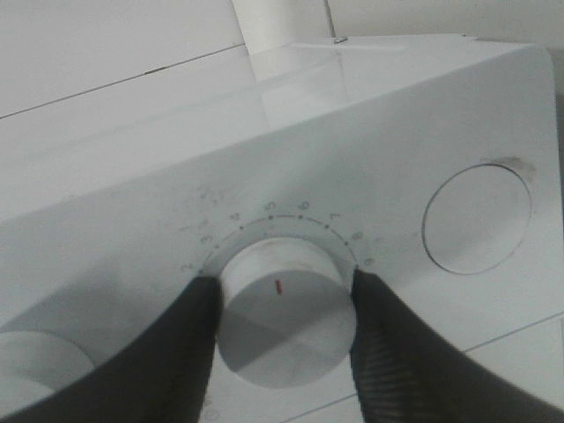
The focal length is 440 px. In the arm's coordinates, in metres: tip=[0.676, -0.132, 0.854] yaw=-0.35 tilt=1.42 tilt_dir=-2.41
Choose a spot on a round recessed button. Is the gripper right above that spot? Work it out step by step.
Round recessed button: pixel (478, 221)
Where the gripper would land: (282, 308)
Offset right in the picture ≈ -0.005 m, after correcting for the viewing angle (in raw pixels, the point is right of the landing spot)
Offset up in the picture ≈ -0.007 m, after correcting for the viewing angle (in raw pixels, the point is above the landing spot)
Picture right, in the arm's axes = (cos(yaw), sin(yaw)) = (cos(-0.35), sin(-0.35)) = (0.939, -0.343)
Picture up, in the arm's axes = (-sin(yaw), cos(yaw)) = (0.343, 0.939)
Move = offset right * picture right + offset up * picture up = -0.005 * (0.939, -0.343) + (-0.007) * (0.343, 0.939) = (-0.007, -0.005) m
New position = tip + move = (0.676, -0.132) + (-0.007, -0.005) = (0.669, -0.137) m
Length of the move = sqrt((-0.007)^2 + (-0.005)^2) = 0.009 m
Lined up (within 0.02 m)? 0.009 < 0.02, so yes
